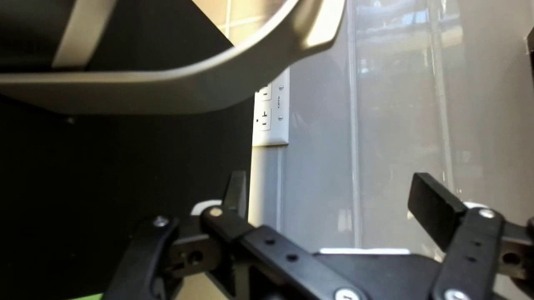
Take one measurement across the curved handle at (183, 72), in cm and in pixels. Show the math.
True size: about 12.7 cm
Opposite edges: (45, 108), (336, 33)
Size in the image = sqrt((336 - 45)^2 + (108 - 33)^2) = 301 px
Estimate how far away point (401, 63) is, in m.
0.398
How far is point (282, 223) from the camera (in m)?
0.417
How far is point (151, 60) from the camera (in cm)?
19.8
